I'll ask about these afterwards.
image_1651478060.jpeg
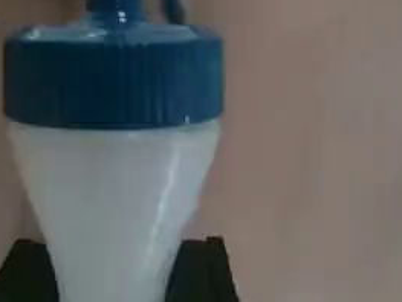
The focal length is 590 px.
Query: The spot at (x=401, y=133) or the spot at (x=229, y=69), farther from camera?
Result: spot at (x=401, y=133)
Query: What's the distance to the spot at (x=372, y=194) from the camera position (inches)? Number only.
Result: 13.7
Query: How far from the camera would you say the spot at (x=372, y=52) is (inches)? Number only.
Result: 12.0
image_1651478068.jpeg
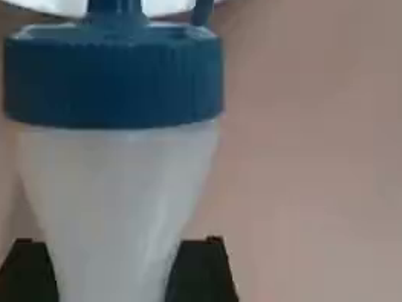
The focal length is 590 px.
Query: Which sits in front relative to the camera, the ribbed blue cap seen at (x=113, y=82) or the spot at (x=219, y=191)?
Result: ribbed blue cap seen at (x=113, y=82)
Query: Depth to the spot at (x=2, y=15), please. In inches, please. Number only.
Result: 7.2
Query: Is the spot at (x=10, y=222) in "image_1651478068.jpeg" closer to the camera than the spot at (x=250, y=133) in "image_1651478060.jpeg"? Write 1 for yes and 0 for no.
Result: 1
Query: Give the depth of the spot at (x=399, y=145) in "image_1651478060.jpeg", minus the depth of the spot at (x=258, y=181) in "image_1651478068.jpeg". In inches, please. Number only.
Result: 2.2
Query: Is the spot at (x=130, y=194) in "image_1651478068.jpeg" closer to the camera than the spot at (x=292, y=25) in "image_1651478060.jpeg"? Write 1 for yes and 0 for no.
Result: 1
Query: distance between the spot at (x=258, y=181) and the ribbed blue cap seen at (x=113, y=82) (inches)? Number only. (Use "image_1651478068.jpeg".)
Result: 7.3
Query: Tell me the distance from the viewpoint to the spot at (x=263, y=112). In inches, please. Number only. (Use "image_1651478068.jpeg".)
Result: 10.2
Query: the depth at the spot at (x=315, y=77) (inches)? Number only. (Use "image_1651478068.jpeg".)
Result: 10.2
